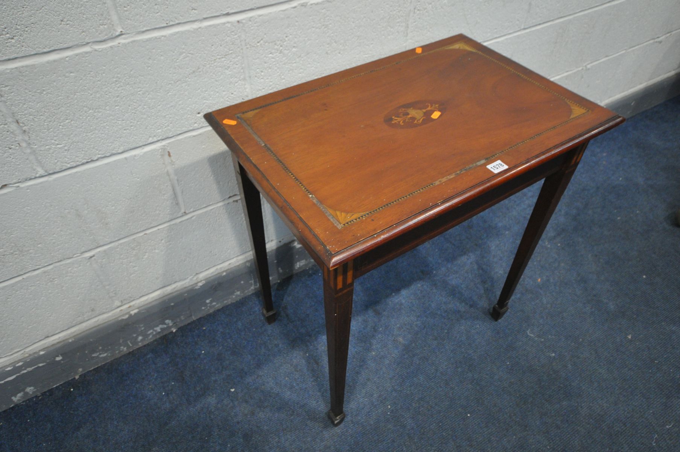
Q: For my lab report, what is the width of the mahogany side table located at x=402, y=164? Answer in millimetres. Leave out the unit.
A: 753
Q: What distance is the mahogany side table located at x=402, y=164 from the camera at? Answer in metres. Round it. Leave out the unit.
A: 1.10
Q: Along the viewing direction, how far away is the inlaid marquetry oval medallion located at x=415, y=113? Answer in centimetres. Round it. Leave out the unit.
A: 121
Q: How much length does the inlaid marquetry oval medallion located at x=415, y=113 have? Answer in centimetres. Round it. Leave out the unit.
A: 13
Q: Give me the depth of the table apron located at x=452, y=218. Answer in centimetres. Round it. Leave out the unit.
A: 113
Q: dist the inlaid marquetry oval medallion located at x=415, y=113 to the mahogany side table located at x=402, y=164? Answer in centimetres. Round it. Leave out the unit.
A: 17
